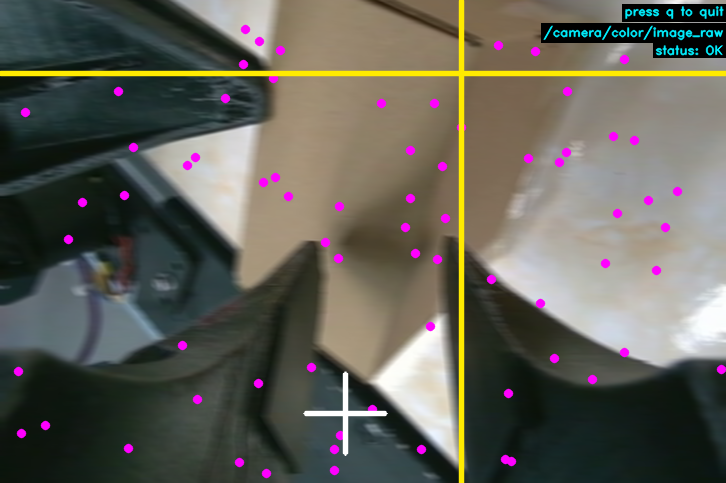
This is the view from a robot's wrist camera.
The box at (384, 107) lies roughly 4.2 cm from the fingertips.
